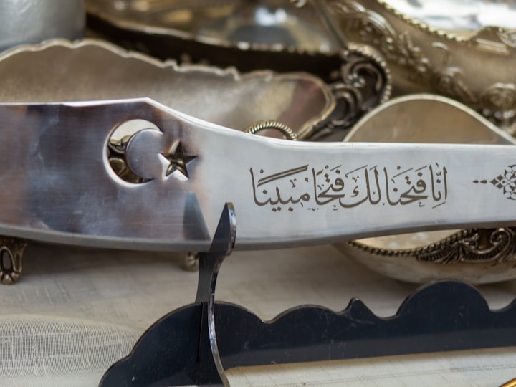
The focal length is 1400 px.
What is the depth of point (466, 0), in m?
0.991
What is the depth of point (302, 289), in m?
0.872
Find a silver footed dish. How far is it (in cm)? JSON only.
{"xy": [462, 243], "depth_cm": 81.7}
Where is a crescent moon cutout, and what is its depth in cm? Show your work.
Position in the image: (120, 150)
Edge pixels: (118, 181), (132, 120)
Apparent span = sqrt((132 - 118)^2 + (181 - 120)^2) = 63 px
Real span: about 3.6 cm
Depth = focal length * real span / apparent span = 1400 * 3.6 / 63 = 80.0 cm
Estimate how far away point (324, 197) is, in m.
0.741
